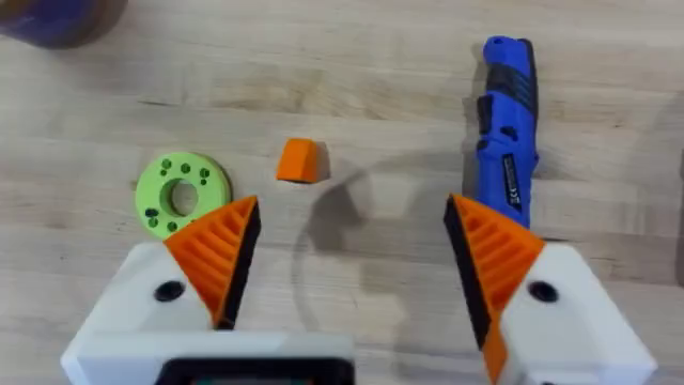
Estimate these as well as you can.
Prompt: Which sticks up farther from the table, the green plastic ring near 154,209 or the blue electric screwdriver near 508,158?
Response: blue electric screwdriver

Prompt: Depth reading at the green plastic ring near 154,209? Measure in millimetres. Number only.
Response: 376

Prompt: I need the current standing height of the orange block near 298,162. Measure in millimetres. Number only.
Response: 88

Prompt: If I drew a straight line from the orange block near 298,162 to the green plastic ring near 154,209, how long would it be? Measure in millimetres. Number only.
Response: 164

